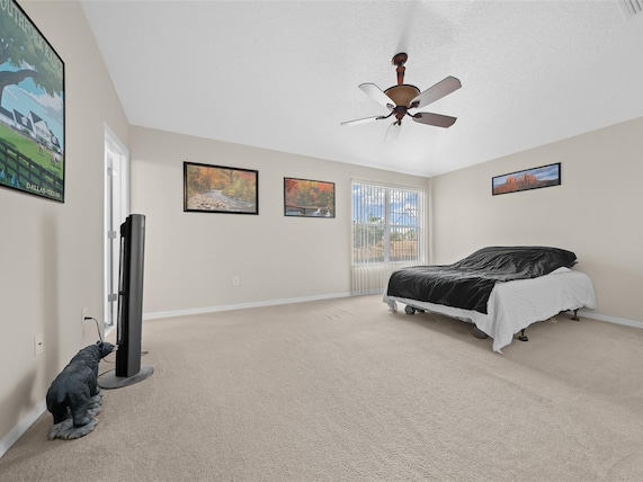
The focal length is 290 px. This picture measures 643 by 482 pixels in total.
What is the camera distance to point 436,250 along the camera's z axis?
5830mm

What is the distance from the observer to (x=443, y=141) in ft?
13.9

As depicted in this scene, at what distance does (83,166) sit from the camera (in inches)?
90.8

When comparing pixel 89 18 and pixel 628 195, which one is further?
pixel 628 195

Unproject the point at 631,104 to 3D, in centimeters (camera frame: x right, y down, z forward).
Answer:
(331, -146, 293)

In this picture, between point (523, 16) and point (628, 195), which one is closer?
point (523, 16)

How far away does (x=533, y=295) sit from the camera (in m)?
2.79

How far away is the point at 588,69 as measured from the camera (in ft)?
8.36

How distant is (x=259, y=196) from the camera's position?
4371mm

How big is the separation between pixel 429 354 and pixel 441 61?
260 centimetres

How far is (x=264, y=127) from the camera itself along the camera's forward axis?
385cm

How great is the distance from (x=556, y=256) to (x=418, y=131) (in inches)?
94.5

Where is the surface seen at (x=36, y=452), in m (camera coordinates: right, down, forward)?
(-1.34, 1.00, 1.42)

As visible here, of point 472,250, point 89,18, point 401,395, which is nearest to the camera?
point 401,395

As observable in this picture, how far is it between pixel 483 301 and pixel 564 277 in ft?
4.80

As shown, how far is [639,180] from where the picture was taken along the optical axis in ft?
10.2

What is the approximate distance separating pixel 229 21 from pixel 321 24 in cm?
72

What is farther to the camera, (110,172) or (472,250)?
(472,250)

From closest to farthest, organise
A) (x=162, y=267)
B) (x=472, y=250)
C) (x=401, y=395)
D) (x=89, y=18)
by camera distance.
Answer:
(x=401, y=395)
(x=89, y=18)
(x=162, y=267)
(x=472, y=250)

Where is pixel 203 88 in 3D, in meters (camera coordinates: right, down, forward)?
(-1.24, -1.60, 3.08)

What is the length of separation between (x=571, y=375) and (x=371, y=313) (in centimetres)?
216

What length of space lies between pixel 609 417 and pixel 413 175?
490cm

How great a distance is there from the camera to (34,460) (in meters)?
1.37
